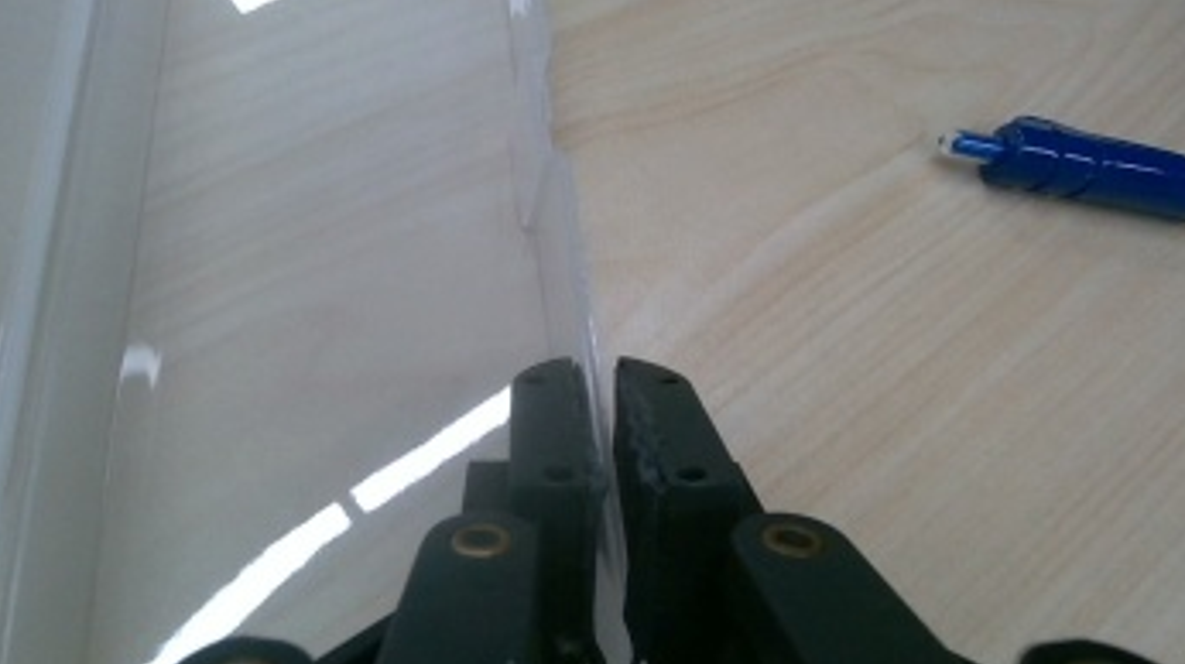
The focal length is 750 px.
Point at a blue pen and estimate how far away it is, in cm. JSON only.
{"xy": [1039, 159], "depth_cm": 14.5}
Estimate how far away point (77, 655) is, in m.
0.097
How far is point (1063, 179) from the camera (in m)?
0.147
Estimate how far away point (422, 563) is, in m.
0.067
